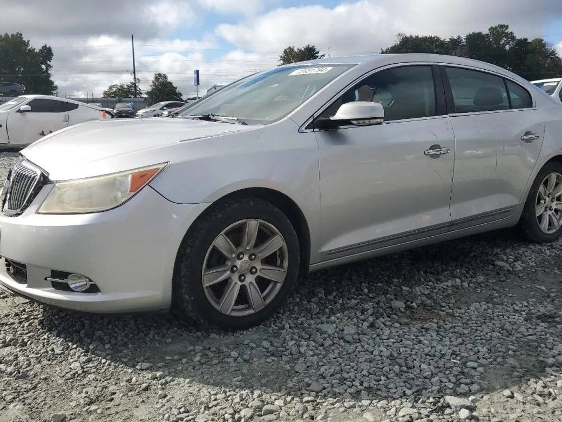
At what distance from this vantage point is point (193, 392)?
261 cm

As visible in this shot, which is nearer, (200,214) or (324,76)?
(200,214)

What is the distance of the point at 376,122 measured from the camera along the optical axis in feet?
11.6

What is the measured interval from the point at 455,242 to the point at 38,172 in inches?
142

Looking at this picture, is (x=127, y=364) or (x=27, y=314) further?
(x=27, y=314)

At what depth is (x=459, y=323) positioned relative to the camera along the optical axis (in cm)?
334

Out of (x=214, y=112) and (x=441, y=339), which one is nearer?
(x=441, y=339)

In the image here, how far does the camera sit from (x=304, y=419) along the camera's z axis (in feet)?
7.80

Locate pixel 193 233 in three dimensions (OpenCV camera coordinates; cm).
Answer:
(-47, 12, 295)

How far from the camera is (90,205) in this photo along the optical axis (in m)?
2.80

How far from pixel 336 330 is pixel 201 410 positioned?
106 centimetres

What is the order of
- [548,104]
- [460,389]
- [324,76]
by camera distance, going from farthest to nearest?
1. [548,104]
2. [324,76]
3. [460,389]

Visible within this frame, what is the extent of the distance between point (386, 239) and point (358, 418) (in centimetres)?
156

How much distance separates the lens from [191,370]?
9.21 feet

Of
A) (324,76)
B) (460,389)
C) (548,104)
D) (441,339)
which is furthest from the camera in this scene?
(548,104)

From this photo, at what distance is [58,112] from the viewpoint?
13657mm

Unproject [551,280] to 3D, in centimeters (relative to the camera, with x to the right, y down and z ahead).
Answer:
(204, 52, 408)

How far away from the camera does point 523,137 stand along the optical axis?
4.47 metres

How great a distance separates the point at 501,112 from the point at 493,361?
2345mm

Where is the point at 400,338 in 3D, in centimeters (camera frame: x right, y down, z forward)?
(69, 73, 313)

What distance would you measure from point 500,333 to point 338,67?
2041 mm

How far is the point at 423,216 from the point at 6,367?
2729mm

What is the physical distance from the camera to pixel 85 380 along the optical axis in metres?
2.72
